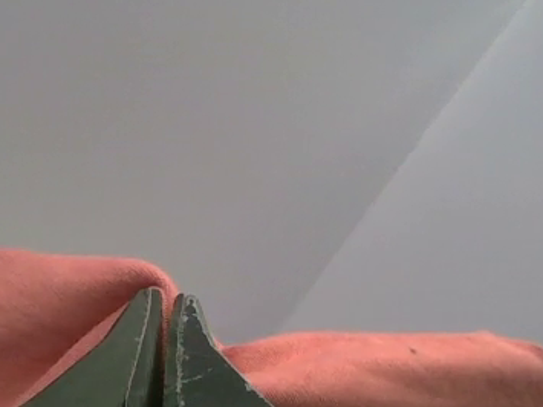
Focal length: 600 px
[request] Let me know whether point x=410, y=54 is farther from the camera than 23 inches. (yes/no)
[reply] Yes.
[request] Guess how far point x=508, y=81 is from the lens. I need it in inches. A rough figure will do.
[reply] 38
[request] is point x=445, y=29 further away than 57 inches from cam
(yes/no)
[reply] No.
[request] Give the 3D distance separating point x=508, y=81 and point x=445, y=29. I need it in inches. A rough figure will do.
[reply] 6
